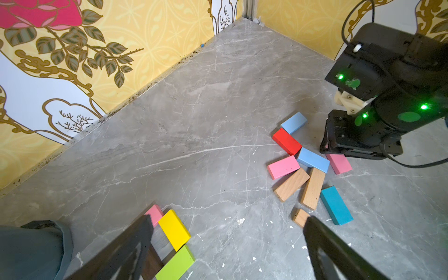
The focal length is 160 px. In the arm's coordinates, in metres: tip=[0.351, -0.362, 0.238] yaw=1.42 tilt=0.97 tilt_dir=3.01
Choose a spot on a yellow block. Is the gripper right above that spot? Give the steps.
Yellow block: at (173, 228)
Where the gripper would land: (228, 224)
Error right in the picture ≈ -0.100 m
Error up in the picture ≈ -0.006 m
Picture right, in the arm's axes = (cos(yaw), sin(yaw)) = (cos(1.42), sin(1.42)) = (0.150, 0.989)
Picture up, in the arm's axes = (-sin(yaw), cos(yaw)) = (-0.989, 0.150)
Move = error right * picture right + error up * picture up = -0.100 * (0.150, 0.989) + (-0.006) * (-0.989, 0.150) = (-0.009, -0.100) m
Target = tip + move = (0.351, -0.362) + (-0.009, -0.100) = (0.342, -0.462) m
Length of the move = sqrt((-0.009)^2 + (-0.100)^2) = 0.100 m
Lined up (within 0.02 m)? 0.100 >= 0.02, so no
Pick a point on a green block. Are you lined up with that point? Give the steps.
Green block: at (176, 264)
Where the gripper would land: (228, 224)
Error right in the picture ≈ -0.088 m
Error up in the picture ≈ -0.055 m
Picture right, in the arm's axes = (cos(yaw), sin(yaw)) = (cos(1.42), sin(1.42)) = (0.150, 0.989)
Picture up, in the arm's axes = (-sin(yaw), cos(yaw)) = (-0.989, 0.150)
Move = error right * picture right + error up * picture up = -0.088 * (0.150, 0.989) + (-0.055) * (-0.989, 0.150) = (0.041, -0.095) m
Target = tip + move = (0.351, -0.362) + (0.041, -0.095) = (0.392, -0.457) m
Length of the move = sqrt(0.041^2 + (-0.095)^2) = 0.103 m
Lined up (within 0.02 m)? 0.103 >= 0.02, so no
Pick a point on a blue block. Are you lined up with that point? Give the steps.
Blue block: at (312, 160)
Where the gripper would land: (228, 224)
Error right in the picture ≈ 0.178 m
Error up in the picture ≈ 0.112 m
Picture right, in the arm's axes = (cos(yaw), sin(yaw)) = (cos(1.42), sin(1.42)) = (0.150, 0.989)
Picture up, in the arm's axes = (-sin(yaw), cos(yaw)) = (-0.989, 0.150)
Move = error right * picture right + error up * picture up = 0.178 * (0.150, 0.989) + 0.112 * (-0.989, 0.150) = (-0.084, 0.193) m
Target = tip + move = (0.351, -0.362) + (-0.084, 0.193) = (0.267, -0.169) m
Length of the move = sqrt((-0.084)^2 + 0.193^2) = 0.210 m
Lined up (within 0.02 m)? 0.210 >= 0.02, so no
